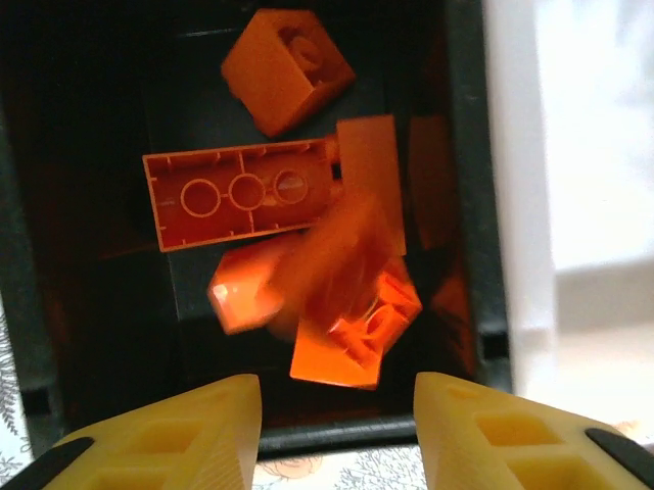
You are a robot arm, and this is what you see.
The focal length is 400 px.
How far does the spot at pixel (69, 265) lie from the point of view of this shot? Roughly is fine. Reply in plain English. -> Its depth is about 11 centimeters.
Could you estimate how far the spot at pixel (329, 187) is from the camera? Roughly is fine. Reply in plain English. -> 15 centimeters from the camera.
Depth to the spot at pixel (335, 145), please. Roughly is fine. Reply in plain English. -> Roughly 14 centimeters.
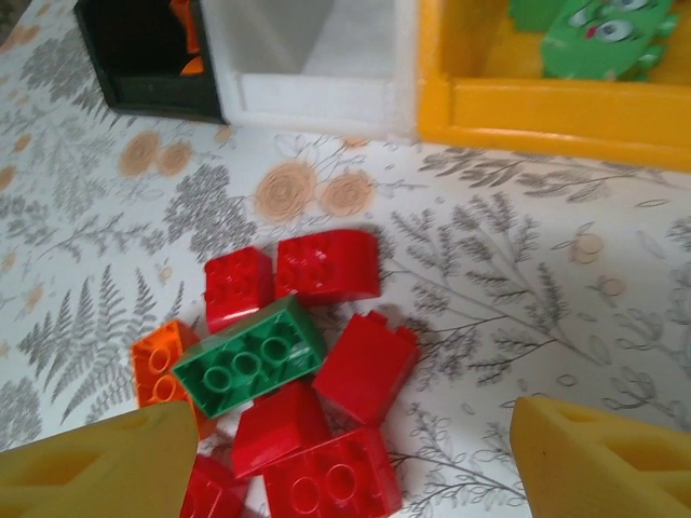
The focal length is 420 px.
How far does the spot at pixel (243, 490) lie from the point of view of this shot? Roughly is fine. Reply in plain English. -> Its depth is about 19 centimeters.
Could you estimate how far the spot at pixel (152, 464) is from the camera? Roughly is fine. Reply in plain English. -> 8 centimeters from the camera.
Depth to the spot at pixel (648, 219), please. Roughly is fine. Reply in plain English. -> Roughly 17 centimeters.
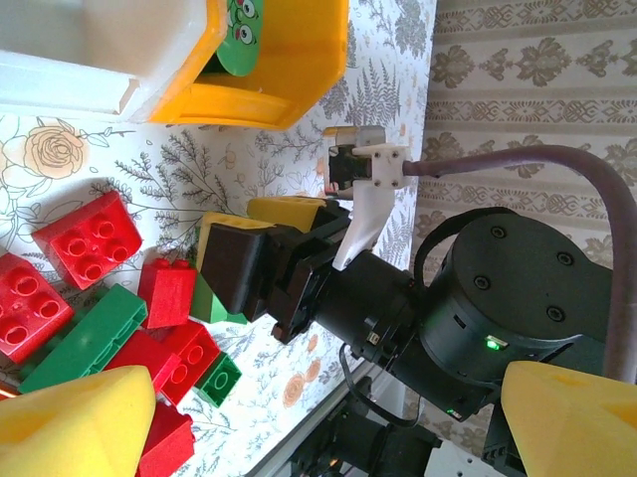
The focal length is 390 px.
How far does the spot at pixel (572, 341) lie from the point of view of this shot? Roughly is fine. Reply in plain English. -> Its depth is about 14 centimeters.
Could you estimate how far the spot at pixel (99, 72) is from the camera? Roughly is fine. Reply in plain English. -> 16 centimeters from the camera.
Depth to the spot at pixel (343, 175), please. Roughly is fine. Reply in plain English. -> Roughly 21 centimeters.
